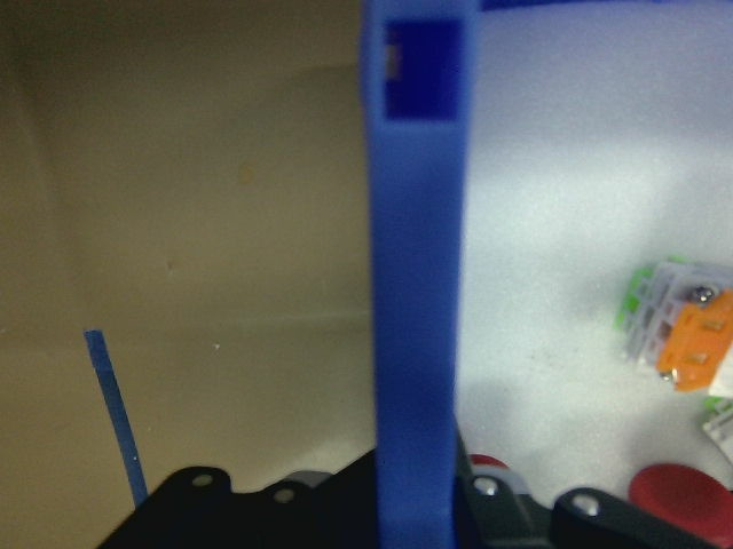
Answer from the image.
Operator: Which one is less deep in the scene, pixel (x=174, y=511) or pixel (x=133, y=28)?
Robot: Pixel (x=174, y=511).
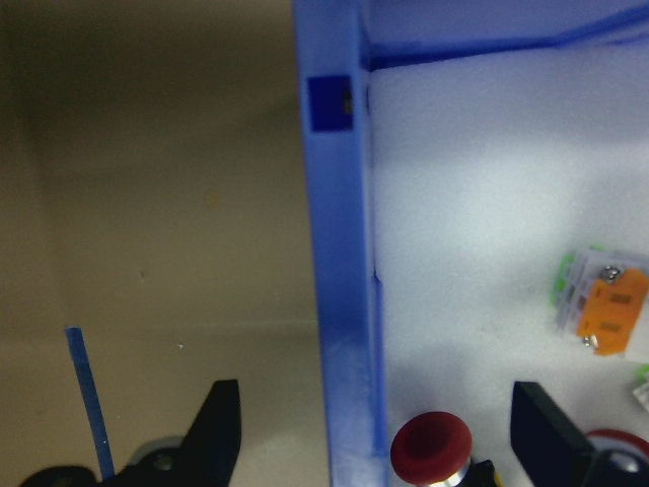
Operator: Which one is less deep in the scene, pixel (x=492, y=96) or pixel (x=19, y=235)?
Robot: Pixel (x=492, y=96).
